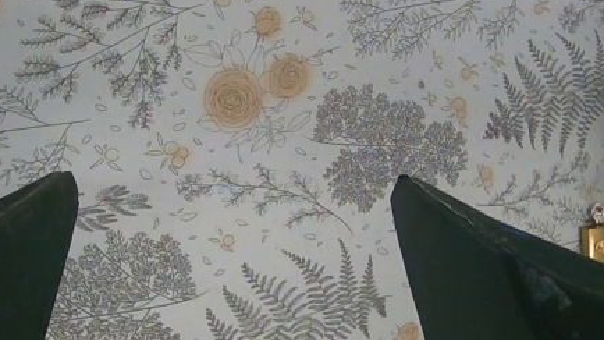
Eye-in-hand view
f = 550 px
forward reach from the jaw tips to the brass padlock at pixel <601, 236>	13.5 centimeters
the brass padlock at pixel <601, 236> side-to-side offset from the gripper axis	right by 30.2 centimeters
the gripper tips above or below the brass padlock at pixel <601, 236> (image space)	above
